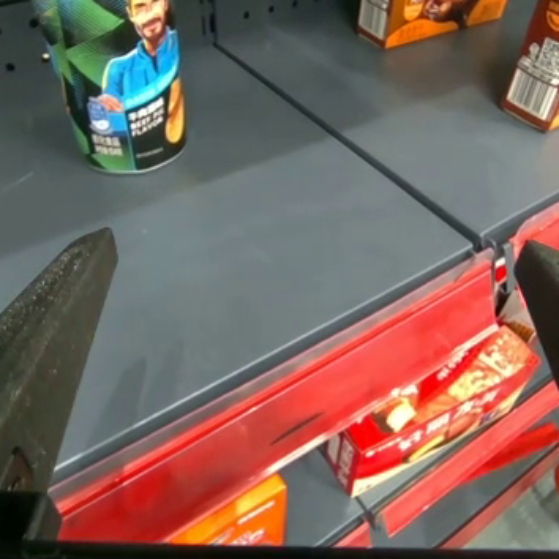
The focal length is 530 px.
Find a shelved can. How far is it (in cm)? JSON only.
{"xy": [111, 37], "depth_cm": 24.6}
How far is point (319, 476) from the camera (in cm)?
60.3
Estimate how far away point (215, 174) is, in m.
0.305
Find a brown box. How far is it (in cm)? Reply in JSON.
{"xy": [406, 16], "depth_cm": 40.4}
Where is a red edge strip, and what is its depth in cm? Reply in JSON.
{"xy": [461, 465], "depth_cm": 63.3}
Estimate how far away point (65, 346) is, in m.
0.100
